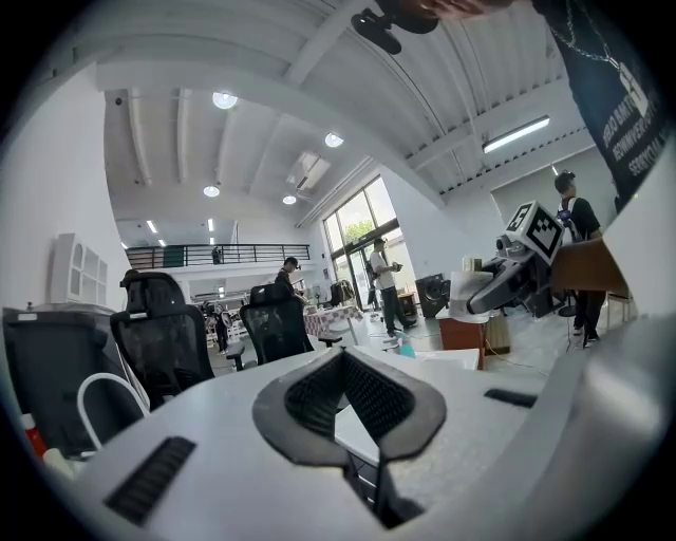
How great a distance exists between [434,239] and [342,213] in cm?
391.3

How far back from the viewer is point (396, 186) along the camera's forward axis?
4269 mm

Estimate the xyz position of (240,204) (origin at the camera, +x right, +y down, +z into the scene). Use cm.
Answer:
(-425.7, -280.5, 595.3)

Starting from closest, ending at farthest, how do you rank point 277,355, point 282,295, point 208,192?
point 277,355 → point 282,295 → point 208,192

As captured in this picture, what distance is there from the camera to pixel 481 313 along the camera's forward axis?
170mm

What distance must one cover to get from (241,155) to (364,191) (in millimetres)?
4561

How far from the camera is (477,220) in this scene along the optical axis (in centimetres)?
288.2

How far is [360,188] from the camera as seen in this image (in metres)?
5.623

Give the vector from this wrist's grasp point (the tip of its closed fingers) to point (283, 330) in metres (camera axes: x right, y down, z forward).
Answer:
(-0.466, 0.449, 1.120)

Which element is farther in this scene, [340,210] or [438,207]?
[340,210]

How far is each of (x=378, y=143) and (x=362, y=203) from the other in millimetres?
4413

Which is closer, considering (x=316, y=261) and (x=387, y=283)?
(x=387, y=283)

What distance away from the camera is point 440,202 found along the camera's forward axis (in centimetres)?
319.6

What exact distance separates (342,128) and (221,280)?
256.20 inches

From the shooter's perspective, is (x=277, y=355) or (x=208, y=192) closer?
(x=277, y=355)

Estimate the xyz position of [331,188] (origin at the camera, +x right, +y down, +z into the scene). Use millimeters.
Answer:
(-302, -3028, 5580)

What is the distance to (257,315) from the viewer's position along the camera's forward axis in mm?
1161

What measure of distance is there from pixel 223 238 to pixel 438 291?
26.434 ft

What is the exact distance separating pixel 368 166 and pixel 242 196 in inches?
212.38

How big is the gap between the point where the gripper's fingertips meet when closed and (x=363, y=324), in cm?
430.0

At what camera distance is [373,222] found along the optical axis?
17.778 feet

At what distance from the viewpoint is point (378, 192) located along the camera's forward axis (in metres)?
5.134

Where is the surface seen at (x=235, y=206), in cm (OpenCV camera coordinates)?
(-441.1, -266.9, 580.3)

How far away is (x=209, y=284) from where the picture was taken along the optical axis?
5207mm

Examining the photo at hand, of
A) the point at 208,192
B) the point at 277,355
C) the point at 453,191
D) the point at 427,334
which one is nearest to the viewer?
the point at 277,355

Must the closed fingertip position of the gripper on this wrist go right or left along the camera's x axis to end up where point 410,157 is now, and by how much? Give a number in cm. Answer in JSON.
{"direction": "right", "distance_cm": 107.0}

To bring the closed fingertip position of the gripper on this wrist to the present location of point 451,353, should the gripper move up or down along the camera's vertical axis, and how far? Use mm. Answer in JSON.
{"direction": "down", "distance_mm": 407}
